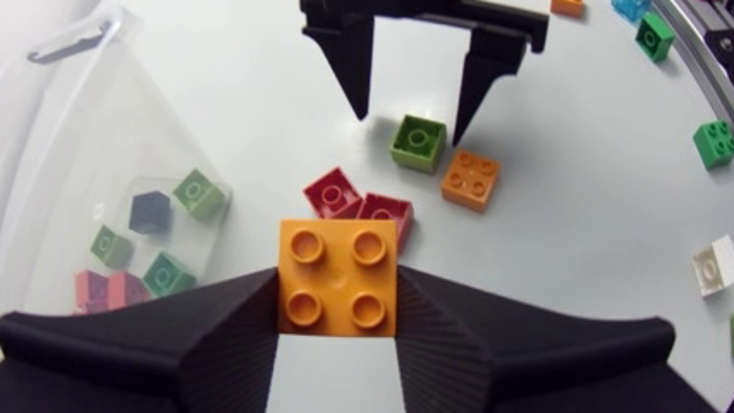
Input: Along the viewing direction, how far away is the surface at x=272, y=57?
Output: Somewhere near 36.5cm.
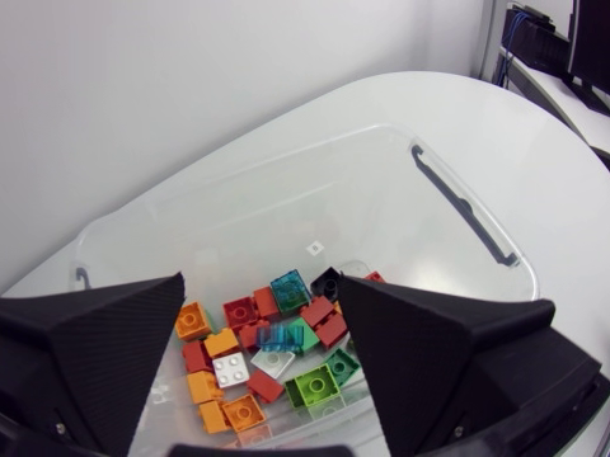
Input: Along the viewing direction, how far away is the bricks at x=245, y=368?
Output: Somewhere near 25.8cm.
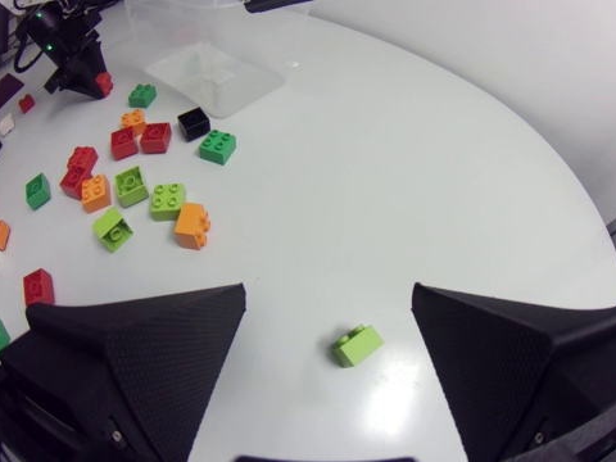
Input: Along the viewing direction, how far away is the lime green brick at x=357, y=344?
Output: Somewhere near 20.9cm.
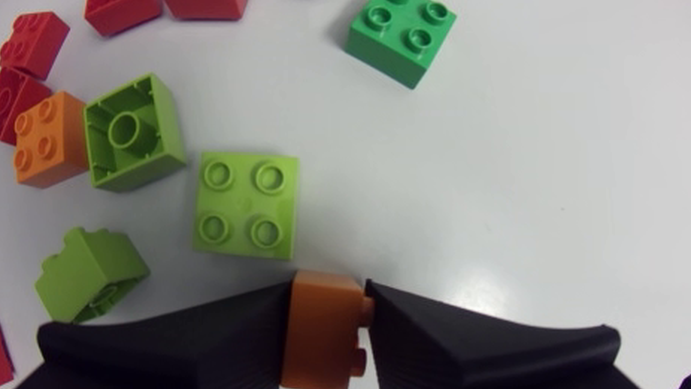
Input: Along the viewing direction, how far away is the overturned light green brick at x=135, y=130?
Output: Somewhere near 10.4cm.
